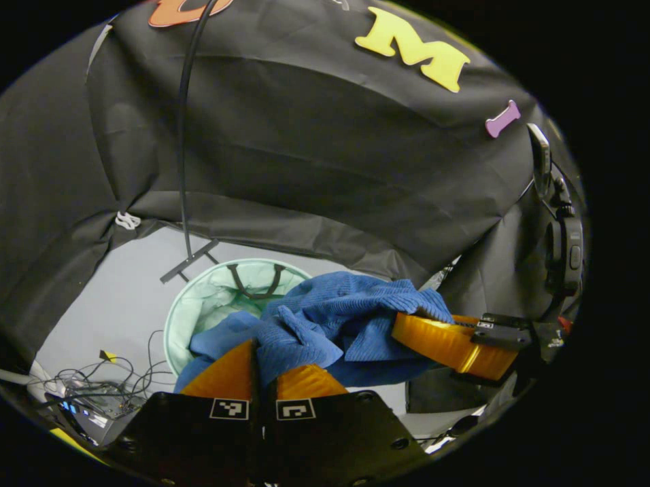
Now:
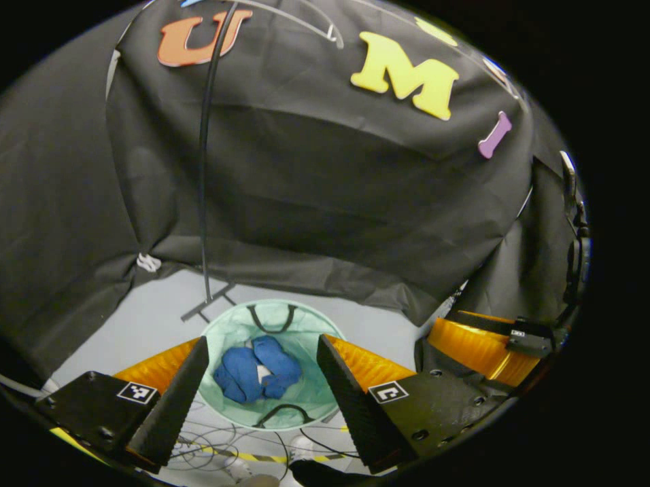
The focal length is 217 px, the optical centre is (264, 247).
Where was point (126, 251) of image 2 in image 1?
[104, 210]
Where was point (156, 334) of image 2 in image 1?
[136, 298]
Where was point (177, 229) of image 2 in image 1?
[157, 185]
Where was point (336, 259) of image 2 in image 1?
[326, 219]
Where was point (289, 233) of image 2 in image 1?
[277, 188]
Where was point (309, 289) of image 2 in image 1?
[296, 248]
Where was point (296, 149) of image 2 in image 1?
[290, 98]
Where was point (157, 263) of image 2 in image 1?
[136, 220]
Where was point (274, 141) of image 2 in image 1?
[265, 90]
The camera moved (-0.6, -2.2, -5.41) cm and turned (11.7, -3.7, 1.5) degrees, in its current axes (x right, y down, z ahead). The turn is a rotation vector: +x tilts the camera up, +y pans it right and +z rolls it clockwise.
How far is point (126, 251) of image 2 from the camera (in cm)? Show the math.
In image 1: (104, 210)
Lens distortion: too large to triangulate
Depth ≈ 88.8 cm
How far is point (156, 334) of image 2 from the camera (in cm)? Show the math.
In image 1: (136, 298)
Lens distortion: too large to triangulate
Depth ≈ 77.4 cm
